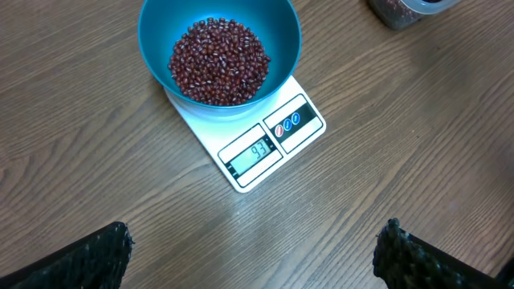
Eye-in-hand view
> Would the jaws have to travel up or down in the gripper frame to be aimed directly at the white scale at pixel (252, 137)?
Down
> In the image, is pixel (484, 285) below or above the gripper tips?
Below
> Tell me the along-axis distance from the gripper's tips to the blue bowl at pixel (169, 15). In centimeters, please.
Around 26 cm
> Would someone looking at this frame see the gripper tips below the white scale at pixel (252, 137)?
Yes
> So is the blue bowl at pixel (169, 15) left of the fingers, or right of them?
Left
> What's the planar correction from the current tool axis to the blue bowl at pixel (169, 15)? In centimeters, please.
10 cm left, 7 cm up
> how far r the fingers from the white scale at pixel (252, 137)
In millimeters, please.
Around 239 mm
